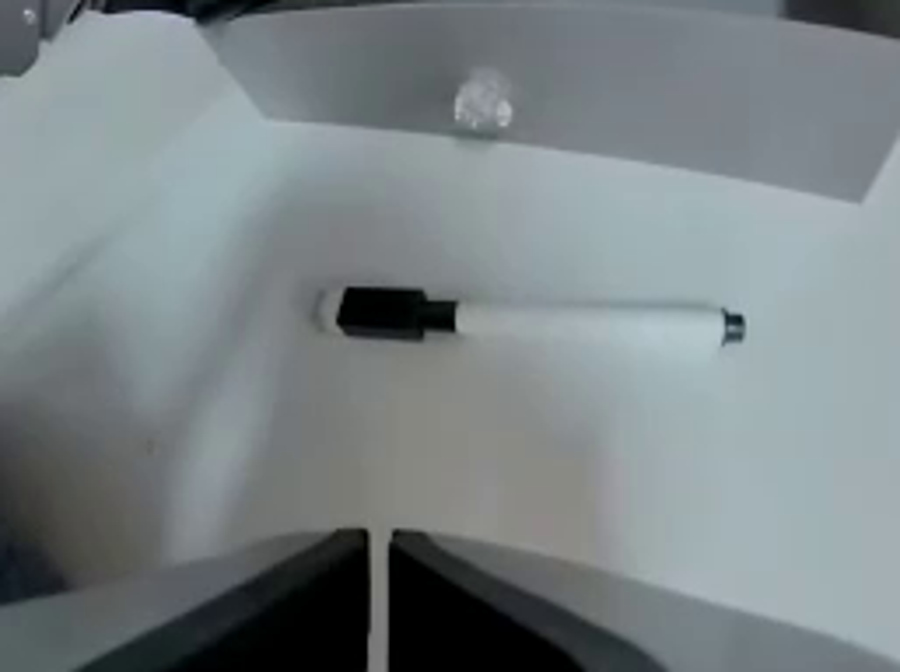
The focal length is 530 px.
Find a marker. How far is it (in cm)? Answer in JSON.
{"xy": [365, 313], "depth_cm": 15.2}
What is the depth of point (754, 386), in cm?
11.4
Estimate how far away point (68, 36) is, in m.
0.449
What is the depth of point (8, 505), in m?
0.171
